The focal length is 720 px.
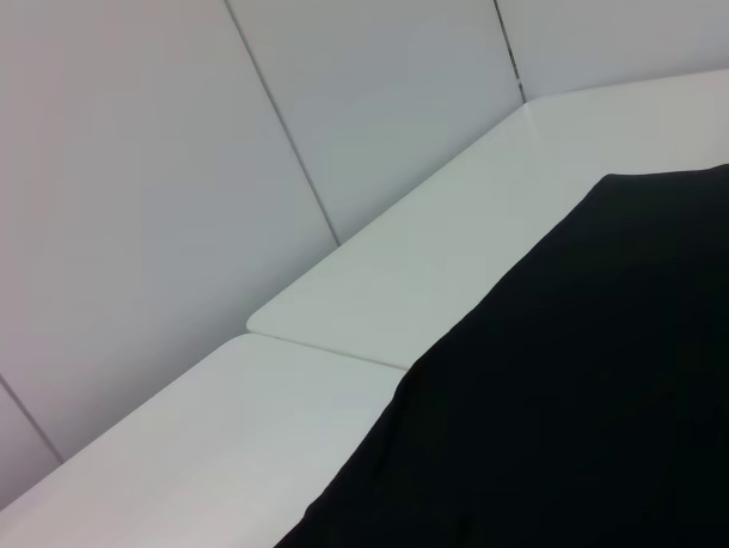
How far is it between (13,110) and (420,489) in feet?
1.715

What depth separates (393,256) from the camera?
80.2cm

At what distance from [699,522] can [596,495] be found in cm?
5.5

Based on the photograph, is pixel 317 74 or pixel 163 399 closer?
pixel 163 399

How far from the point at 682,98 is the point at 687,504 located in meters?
0.620

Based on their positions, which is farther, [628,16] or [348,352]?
[628,16]

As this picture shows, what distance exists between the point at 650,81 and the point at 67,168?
2.340ft

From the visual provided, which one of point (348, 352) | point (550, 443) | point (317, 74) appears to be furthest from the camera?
point (317, 74)

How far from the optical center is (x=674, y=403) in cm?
43.2

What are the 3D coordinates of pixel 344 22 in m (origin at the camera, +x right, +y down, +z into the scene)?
(-0.024, -0.305, 0.884)

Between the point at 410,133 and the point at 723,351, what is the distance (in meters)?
0.590

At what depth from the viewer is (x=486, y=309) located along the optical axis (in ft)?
2.025

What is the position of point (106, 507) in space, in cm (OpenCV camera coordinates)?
(-20.8, 19.0, 59.5)

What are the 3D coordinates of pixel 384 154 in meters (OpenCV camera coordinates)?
(0.026, -0.156, 0.949)

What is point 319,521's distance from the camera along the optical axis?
18.45 inches

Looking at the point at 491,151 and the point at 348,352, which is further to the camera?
the point at 491,151

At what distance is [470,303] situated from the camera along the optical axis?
2.106 ft

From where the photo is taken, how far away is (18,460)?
2.438 ft

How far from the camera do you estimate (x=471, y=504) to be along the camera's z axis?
1.400 ft

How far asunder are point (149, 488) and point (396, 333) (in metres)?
0.242

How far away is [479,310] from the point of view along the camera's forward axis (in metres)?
0.620

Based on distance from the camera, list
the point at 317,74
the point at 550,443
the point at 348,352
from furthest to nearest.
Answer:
the point at 317,74 > the point at 348,352 > the point at 550,443

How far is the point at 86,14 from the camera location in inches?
28.20
